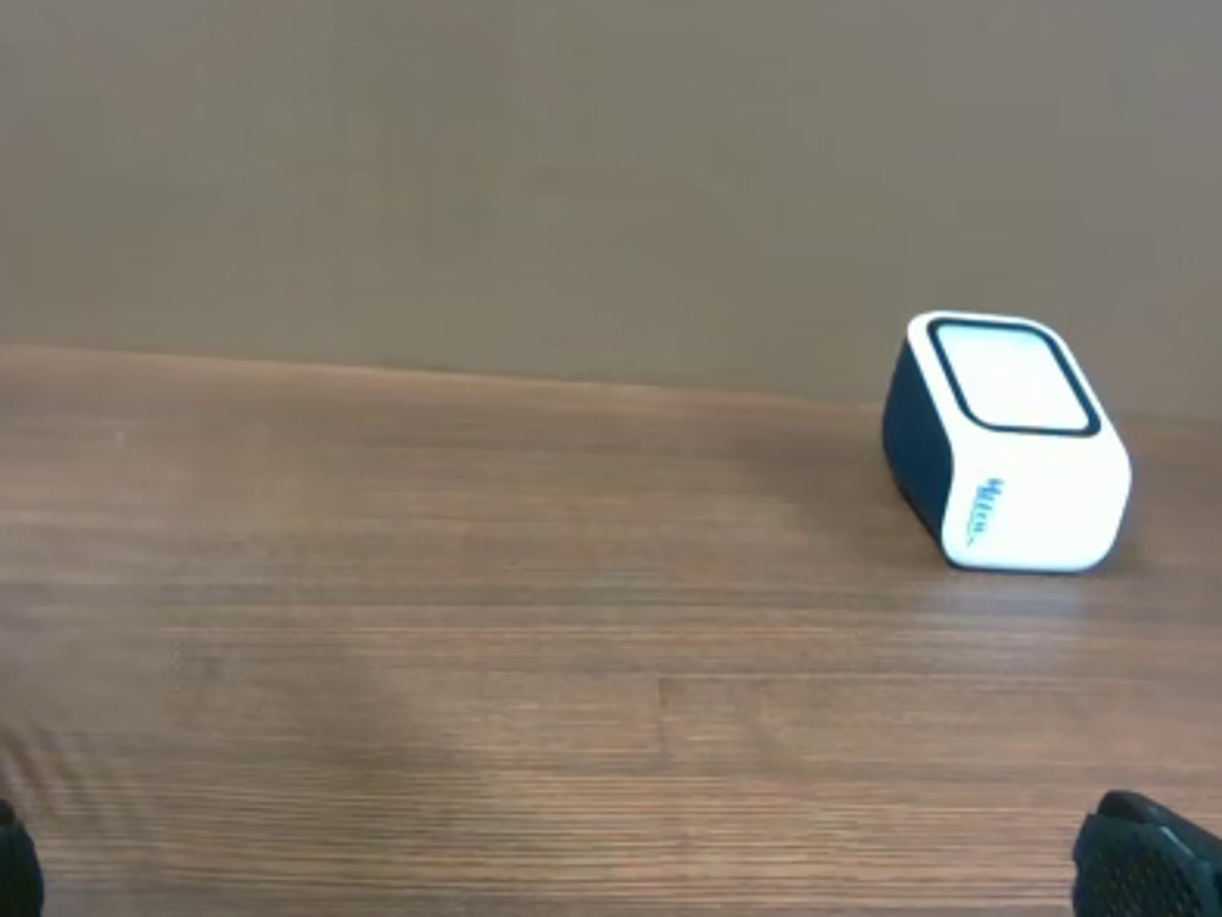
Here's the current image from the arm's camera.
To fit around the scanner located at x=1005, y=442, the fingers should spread 11.4 centimeters.
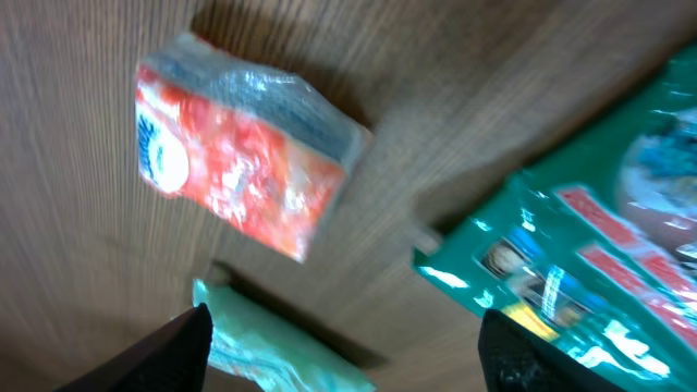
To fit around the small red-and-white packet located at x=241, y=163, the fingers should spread 6.7 centimeters.
